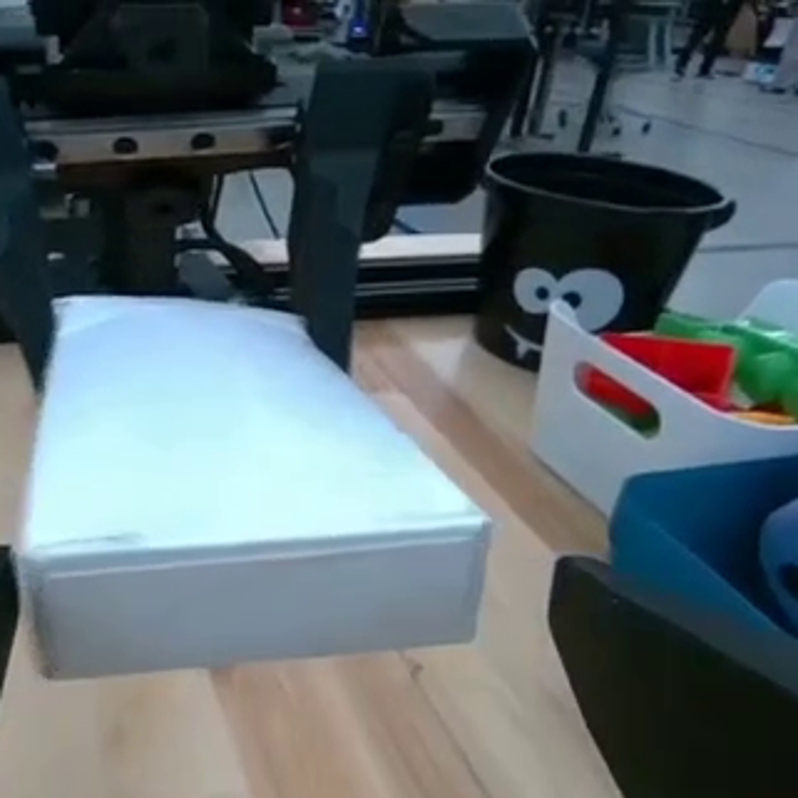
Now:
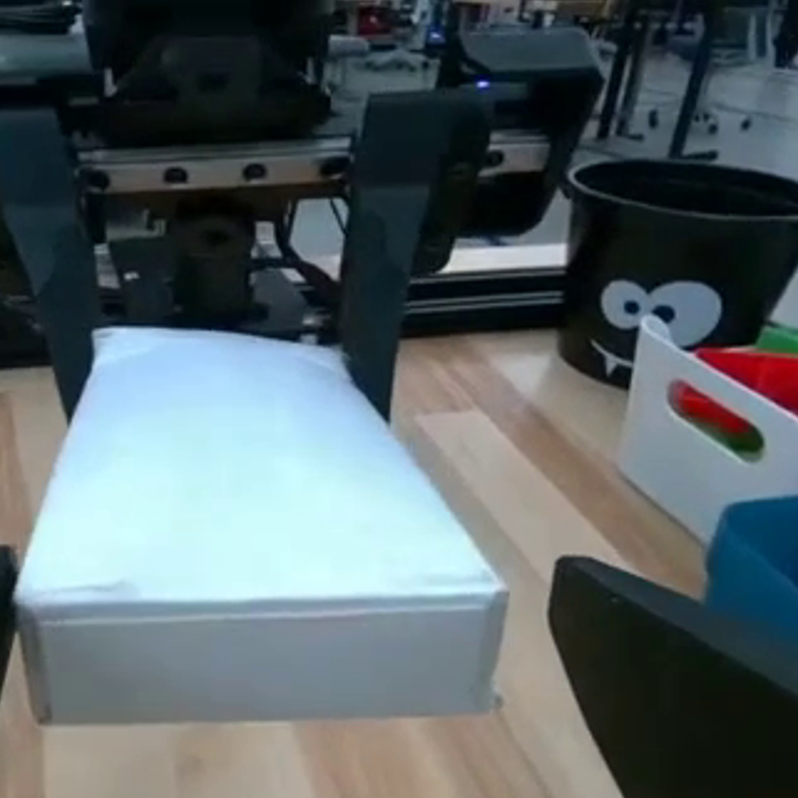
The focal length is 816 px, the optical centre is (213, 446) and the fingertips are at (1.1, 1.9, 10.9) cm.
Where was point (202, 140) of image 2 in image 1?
[149, 110]
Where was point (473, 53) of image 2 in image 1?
[413, 23]
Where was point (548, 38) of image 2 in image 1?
[483, 9]
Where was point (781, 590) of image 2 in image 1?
[677, 556]
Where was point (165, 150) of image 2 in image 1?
[112, 120]
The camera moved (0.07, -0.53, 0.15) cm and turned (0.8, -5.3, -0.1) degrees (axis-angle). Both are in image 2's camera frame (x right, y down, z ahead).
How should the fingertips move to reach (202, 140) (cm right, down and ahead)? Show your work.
Same point in image 1: (149, 110)
Lens distortion: too large to triangulate
Estimated depth: about 20.8 cm
Right of the camera = (x - centre x) * depth / focal length = (202 - 213) * 20.8 / 816 = -0.3 cm
Down from the camera = (y - centre y) * depth / focal length = (140 - 446) * 20.8 / 816 = -7.8 cm
From the fingertips = (right, down, depth) - fingertips = (-0.3, -7.8, 20.8) - (1.1, 1.9, 10.9) = (-1.4, -9.7, 9.9) cm
If I closed now, would that point be between the fingertips? no
